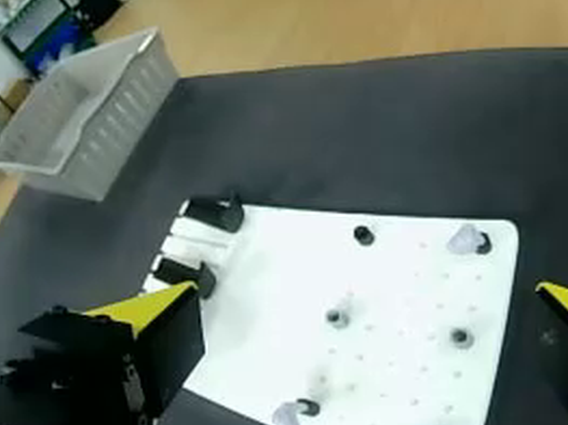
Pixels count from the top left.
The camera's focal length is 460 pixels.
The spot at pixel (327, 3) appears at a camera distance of 2.027 metres.
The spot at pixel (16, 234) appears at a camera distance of 0.633 metres.
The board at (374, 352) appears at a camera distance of 0.265 metres.
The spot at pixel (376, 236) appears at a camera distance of 0.308 metres.
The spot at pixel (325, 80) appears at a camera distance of 0.443 metres.
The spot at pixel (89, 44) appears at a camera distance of 3.529 metres.
